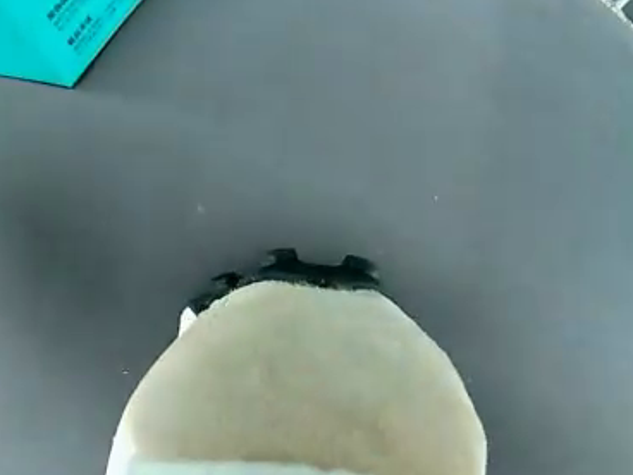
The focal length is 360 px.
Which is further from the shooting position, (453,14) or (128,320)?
(453,14)

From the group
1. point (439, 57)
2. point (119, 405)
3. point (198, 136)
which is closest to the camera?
point (119, 405)

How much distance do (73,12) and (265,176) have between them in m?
0.131

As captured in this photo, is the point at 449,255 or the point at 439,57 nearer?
the point at 449,255

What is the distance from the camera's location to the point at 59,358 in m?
0.126

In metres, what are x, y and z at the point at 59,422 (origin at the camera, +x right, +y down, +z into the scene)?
(-0.118, 0.083, 0.119)

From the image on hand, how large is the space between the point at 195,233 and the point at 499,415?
0.159 m

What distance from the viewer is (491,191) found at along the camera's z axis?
0.157 metres

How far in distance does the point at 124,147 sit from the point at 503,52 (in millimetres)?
216

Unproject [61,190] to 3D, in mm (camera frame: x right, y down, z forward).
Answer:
(-121, -26, 141)

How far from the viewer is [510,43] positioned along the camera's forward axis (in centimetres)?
18.1

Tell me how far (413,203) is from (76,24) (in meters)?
0.185

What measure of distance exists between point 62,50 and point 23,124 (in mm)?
51

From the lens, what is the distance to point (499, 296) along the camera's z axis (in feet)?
0.485

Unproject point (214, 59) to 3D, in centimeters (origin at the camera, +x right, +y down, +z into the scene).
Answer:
(-4.8, -9.0, 16.0)

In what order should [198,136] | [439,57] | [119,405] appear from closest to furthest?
[119,405] < [198,136] < [439,57]

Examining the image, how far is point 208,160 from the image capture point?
14.9 cm

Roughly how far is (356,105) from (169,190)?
0.092 m

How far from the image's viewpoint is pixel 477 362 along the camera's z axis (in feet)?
0.464

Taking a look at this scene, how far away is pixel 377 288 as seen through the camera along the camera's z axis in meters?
0.142

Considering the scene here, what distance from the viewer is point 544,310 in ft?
0.488

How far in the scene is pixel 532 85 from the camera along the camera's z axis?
175 millimetres

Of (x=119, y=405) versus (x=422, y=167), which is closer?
(x=119, y=405)
